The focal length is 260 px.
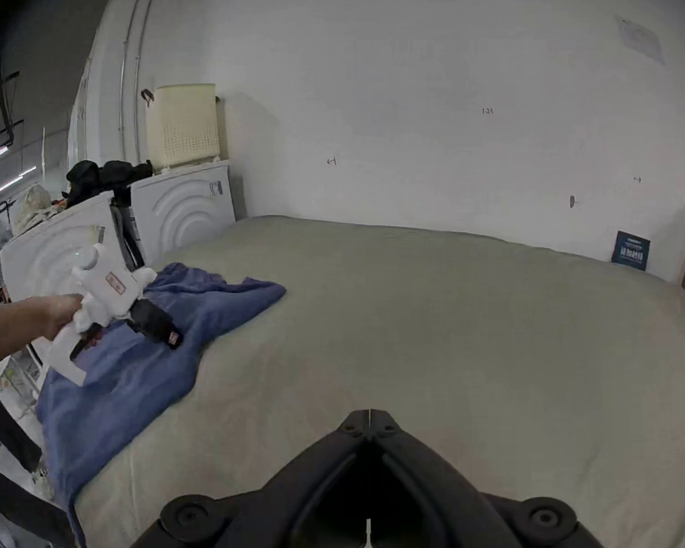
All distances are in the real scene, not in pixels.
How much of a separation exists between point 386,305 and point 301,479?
0.389m

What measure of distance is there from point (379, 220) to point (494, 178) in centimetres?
49.5

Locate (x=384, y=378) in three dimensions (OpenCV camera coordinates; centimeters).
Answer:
(4.9, 12.4, 28.6)

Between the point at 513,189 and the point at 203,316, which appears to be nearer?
the point at 203,316

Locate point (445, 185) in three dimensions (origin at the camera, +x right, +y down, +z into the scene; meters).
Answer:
(0.377, -0.341, 0.878)

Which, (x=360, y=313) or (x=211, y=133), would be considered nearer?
(x=360, y=313)

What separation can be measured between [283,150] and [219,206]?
0.441 metres

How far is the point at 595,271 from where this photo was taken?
1.678ft

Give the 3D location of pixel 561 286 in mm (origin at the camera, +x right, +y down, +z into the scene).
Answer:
(507, 16, 449)

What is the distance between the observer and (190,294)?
1.659 ft

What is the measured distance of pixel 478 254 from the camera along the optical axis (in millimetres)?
658

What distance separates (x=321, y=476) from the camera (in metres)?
0.059

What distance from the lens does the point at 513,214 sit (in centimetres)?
78.2

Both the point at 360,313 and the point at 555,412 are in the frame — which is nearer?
the point at 555,412

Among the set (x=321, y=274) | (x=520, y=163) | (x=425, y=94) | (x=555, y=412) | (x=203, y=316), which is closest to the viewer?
(x=555, y=412)

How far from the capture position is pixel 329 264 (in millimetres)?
625

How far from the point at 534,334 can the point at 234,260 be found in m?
0.750

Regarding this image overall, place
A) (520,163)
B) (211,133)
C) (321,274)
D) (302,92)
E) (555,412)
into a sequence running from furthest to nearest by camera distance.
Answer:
(211,133), (302,92), (520,163), (321,274), (555,412)

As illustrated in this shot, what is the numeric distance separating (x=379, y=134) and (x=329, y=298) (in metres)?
0.773

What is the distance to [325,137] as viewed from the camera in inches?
41.23

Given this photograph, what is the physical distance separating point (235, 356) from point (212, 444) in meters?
0.143

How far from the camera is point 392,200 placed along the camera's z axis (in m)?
1.011

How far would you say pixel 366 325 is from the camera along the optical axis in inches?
15.20
